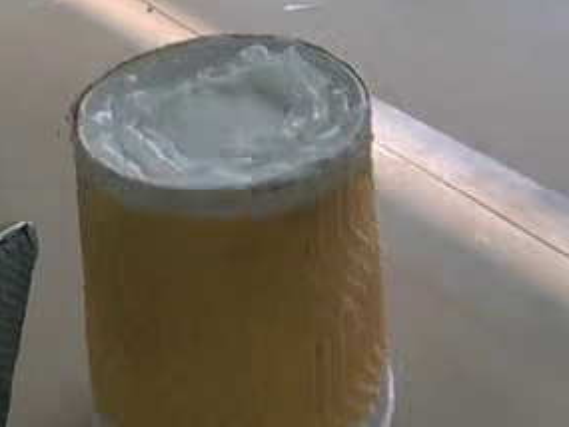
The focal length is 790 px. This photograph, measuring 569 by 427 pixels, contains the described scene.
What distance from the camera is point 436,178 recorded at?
265mm

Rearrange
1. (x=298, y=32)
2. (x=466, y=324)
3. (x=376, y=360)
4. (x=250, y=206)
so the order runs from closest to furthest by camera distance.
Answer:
(x=250, y=206)
(x=376, y=360)
(x=466, y=324)
(x=298, y=32)

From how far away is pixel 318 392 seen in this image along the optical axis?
15.8 centimetres

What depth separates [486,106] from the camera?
297mm

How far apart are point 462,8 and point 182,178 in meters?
0.27

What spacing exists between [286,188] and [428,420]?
0.288 feet

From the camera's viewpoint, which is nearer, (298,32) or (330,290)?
(330,290)

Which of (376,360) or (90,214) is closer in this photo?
(90,214)

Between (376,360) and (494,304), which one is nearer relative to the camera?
(376,360)

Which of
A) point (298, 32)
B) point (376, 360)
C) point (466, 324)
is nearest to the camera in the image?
point (376, 360)

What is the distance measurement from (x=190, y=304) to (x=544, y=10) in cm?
27.7

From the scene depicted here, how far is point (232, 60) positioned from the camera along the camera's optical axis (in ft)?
0.51

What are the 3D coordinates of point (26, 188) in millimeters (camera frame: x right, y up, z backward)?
(-87, 8, -264)

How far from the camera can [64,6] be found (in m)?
0.36

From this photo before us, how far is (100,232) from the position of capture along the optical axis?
143 millimetres

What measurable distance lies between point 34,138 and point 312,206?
180mm

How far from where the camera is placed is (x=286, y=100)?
0.15 meters

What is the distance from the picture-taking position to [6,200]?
0.850 feet

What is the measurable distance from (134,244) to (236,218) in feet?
0.06

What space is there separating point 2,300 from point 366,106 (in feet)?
0.25

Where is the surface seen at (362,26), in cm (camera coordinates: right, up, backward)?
(3.4, 8.2, -34.8)

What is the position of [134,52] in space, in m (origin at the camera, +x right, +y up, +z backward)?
(-0.064, 0.068, -0.332)

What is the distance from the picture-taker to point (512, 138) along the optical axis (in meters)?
0.28
